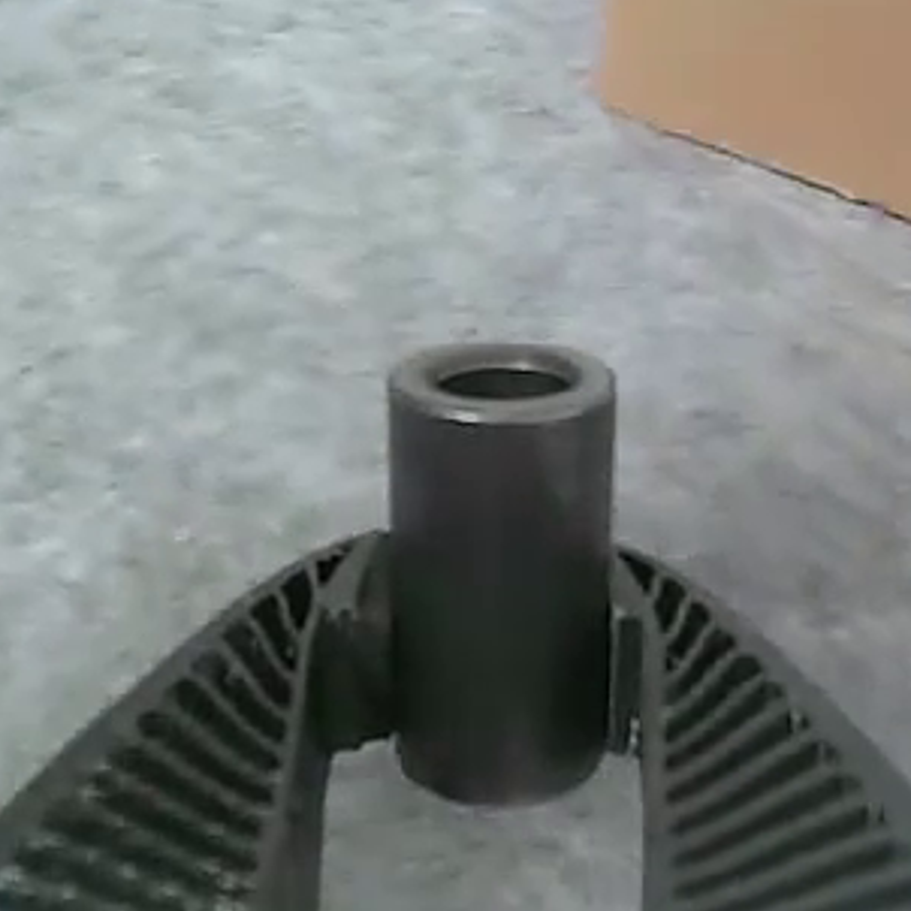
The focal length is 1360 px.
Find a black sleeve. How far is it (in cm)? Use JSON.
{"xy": [502, 571], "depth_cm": 11.9}
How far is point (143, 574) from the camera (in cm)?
24.3
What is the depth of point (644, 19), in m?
0.307
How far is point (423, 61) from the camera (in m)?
0.339
